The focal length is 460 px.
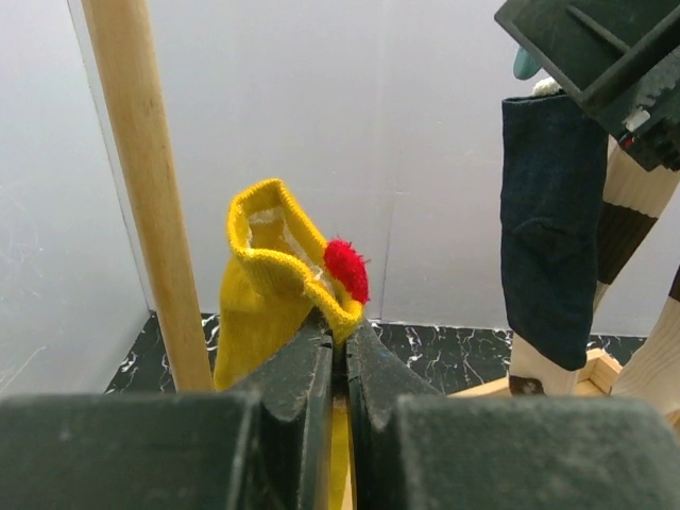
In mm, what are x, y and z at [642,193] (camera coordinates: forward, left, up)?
(317, -213, 43)

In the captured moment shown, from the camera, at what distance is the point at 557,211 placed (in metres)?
0.319

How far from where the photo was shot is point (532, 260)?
0.356m

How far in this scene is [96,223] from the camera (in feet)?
2.103

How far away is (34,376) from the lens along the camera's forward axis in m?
0.539

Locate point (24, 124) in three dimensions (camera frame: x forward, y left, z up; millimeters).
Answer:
(497, 340, 141)

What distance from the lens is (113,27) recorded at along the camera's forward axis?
128 millimetres

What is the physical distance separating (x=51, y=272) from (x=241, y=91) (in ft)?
1.071

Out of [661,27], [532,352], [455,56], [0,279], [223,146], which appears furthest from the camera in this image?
[223,146]

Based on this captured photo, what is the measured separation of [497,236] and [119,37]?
63.6 centimetres

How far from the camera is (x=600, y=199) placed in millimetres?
309

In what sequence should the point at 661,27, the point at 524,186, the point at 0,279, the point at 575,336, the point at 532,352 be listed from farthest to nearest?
the point at 0,279 > the point at 532,352 > the point at 575,336 > the point at 524,186 > the point at 661,27

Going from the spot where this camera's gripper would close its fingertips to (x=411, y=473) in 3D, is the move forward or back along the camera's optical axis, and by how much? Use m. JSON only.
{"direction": "back", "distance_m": 0.118}

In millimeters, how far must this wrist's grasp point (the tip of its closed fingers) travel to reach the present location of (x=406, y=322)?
644

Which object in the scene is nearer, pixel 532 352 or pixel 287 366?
pixel 287 366

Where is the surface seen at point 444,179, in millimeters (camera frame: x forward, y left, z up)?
(651, -149, 108)

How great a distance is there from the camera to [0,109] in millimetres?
465

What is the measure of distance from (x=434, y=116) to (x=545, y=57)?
0.416 meters

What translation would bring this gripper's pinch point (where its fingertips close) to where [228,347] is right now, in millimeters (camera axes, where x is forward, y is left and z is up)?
(6, 37, -12)

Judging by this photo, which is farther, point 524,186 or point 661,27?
point 524,186

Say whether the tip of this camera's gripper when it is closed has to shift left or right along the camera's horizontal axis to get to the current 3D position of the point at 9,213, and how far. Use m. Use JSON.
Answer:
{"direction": "left", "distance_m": 0.349}

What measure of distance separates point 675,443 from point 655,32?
0.623 feet

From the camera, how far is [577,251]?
32.9 centimetres

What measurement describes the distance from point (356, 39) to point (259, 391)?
1.872 ft

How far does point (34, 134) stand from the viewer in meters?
0.512

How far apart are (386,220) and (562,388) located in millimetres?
352

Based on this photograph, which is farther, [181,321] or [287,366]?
[181,321]
